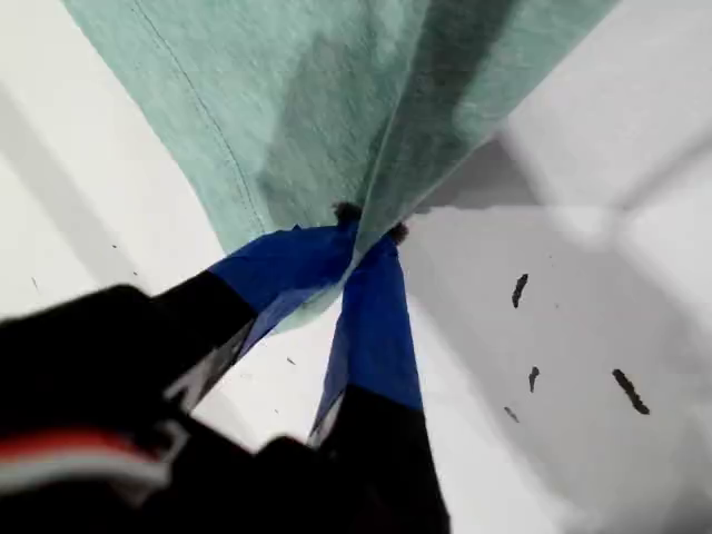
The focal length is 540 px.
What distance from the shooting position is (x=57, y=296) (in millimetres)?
292

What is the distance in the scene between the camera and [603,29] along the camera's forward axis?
0.118m

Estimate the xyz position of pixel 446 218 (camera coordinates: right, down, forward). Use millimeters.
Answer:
(27, -14, 159)

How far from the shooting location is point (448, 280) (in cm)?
16.8

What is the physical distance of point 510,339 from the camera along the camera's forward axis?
0.551ft

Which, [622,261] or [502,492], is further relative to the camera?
[502,492]

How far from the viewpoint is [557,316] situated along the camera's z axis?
156 millimetres

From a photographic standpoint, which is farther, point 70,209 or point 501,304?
point 70,209

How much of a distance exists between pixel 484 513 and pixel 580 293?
112mm

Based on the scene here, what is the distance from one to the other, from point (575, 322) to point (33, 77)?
0.706 ft

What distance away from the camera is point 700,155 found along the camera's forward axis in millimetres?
121

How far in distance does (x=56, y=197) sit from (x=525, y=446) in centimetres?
22.2

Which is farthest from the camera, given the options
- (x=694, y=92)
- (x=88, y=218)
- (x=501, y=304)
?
(x=88, y=218)

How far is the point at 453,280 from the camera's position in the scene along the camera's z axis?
0.549 feet

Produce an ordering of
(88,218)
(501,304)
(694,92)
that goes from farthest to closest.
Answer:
1. (88,218)
2. (501,304)
3. (694,92)

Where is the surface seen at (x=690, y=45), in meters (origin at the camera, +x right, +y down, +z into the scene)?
(0.069, -0.045, 0.112)

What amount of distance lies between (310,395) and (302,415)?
16 mm

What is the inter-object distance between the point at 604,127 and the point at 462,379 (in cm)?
9.4

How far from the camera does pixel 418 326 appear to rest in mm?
184

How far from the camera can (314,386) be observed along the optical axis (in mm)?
230

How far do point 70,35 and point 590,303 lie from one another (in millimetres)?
193

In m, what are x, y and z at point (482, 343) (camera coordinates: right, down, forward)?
(0.041, 0.024, 0.174)

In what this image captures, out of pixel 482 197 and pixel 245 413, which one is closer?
pixel 482 197
